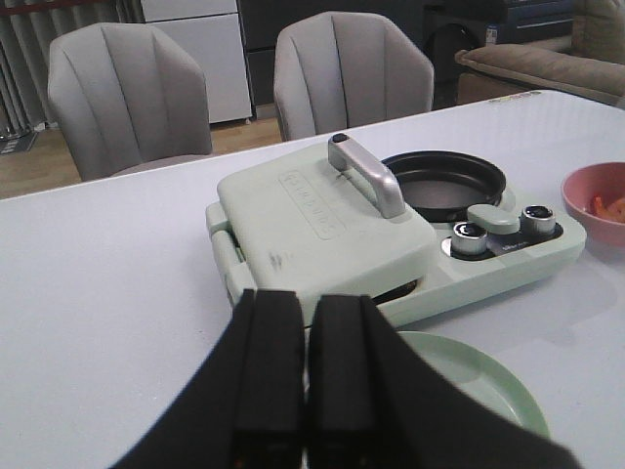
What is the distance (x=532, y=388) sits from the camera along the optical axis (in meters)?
0.404

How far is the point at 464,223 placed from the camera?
19.56 inches

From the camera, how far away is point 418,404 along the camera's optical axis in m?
0.069

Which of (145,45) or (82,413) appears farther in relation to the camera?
(145,45)

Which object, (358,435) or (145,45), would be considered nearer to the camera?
(358,435)

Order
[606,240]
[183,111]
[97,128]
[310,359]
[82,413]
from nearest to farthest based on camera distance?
[310,359] → [82,413] → [606,240] → [97,128] → [183,111]

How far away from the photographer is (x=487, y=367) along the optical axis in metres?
0.405

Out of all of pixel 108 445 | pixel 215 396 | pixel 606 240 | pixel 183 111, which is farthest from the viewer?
pixel 183 111

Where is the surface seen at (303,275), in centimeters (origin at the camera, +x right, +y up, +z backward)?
(-0.9, -5.3, -40.6)

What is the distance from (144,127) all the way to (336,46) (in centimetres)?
73.3

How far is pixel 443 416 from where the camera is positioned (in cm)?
6.6

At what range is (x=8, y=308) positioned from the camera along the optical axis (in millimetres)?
554

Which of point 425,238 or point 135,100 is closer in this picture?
point 425,238

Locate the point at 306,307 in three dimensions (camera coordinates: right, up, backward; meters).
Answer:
(-0.006, -0.077, -0.391)

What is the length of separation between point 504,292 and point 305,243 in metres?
0.230

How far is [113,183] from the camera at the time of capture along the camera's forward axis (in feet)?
2.755

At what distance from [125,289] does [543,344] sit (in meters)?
0.452

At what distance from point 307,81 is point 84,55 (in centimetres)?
73.6

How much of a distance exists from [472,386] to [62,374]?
375 millimetres

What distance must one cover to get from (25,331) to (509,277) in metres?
0.503

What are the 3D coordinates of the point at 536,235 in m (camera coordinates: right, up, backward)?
(0.228, -0.024, -0.493)

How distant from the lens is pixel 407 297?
428 mm

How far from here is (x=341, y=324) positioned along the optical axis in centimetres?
10.0
